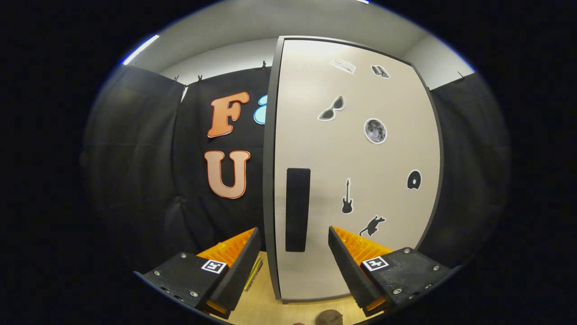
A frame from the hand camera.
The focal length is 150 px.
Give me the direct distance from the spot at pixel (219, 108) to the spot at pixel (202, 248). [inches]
Straight line: 45.1 inches.
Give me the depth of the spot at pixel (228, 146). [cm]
Close to 76.6 centimeters.
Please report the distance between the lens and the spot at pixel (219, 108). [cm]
Around 75.8 centimeters.
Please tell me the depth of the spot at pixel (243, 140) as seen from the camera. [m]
The depth is 0.753 meters.
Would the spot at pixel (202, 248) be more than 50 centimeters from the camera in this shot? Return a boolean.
true
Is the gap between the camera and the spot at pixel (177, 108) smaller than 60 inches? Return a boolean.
true
